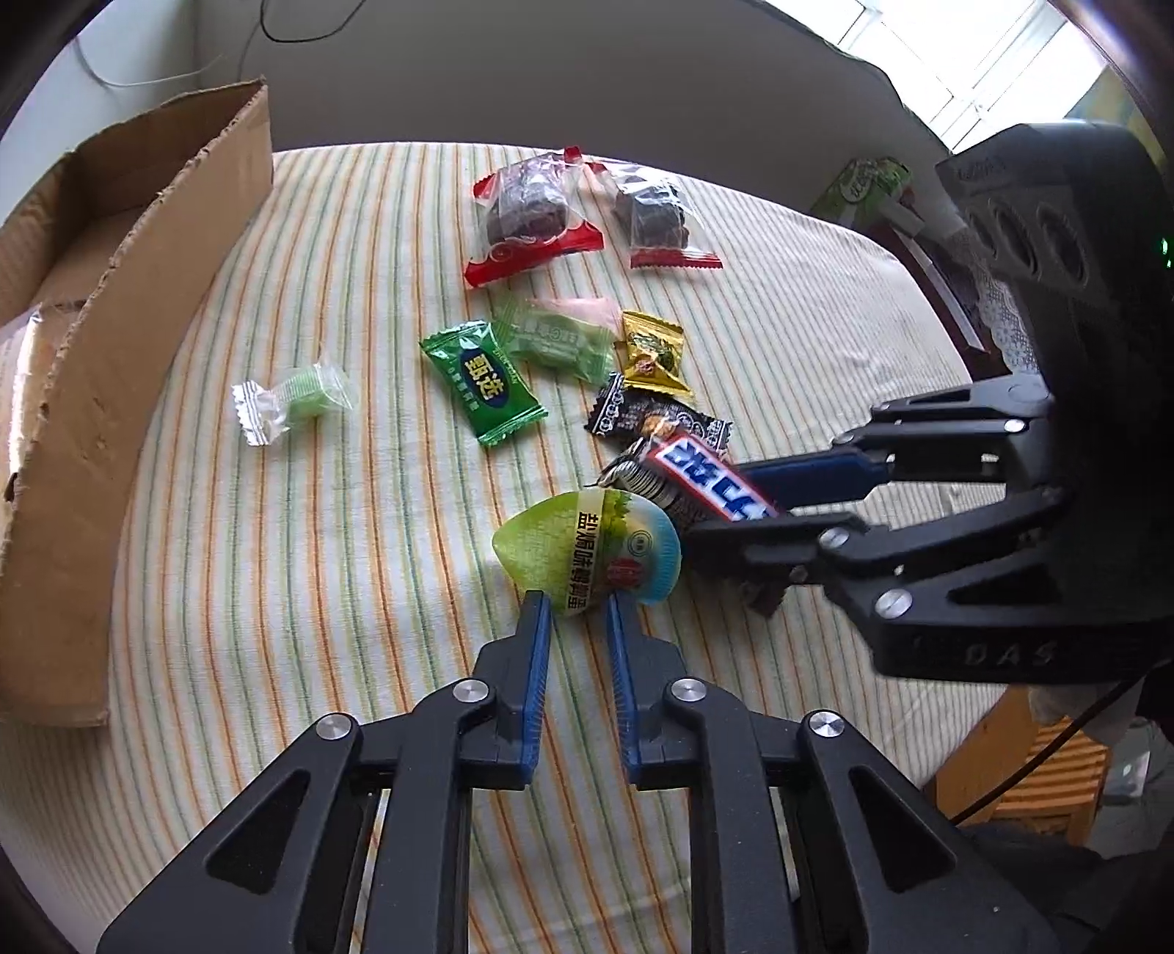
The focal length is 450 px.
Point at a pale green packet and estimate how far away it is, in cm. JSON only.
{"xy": [580, 544], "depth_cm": 11.4}
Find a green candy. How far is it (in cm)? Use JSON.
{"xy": [470, 359], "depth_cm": 14.3}
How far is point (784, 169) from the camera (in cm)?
62.5
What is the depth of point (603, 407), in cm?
15.5
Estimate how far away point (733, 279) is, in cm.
22.1
